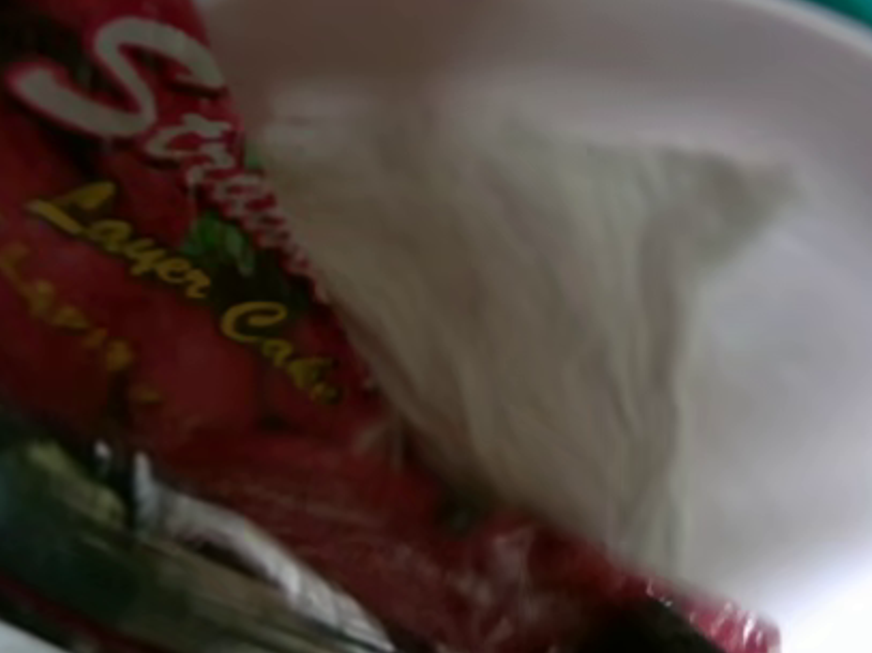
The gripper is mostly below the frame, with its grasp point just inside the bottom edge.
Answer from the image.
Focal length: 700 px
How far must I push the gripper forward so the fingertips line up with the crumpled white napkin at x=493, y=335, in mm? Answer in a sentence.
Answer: To be level with the crumpled white napkin at x=493, y=335, the gripper must still advance 15 mm.
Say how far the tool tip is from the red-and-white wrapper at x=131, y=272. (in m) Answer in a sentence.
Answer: Right now, the red-and-white wrapper at x=131, y=272 is 0.062 m from the gripper tips.
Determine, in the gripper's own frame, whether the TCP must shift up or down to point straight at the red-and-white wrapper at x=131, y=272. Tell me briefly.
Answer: Shift up.
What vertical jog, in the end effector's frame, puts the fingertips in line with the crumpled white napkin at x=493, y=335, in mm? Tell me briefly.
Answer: Move 37 mm up.
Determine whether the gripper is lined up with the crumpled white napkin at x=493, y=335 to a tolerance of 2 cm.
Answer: No.
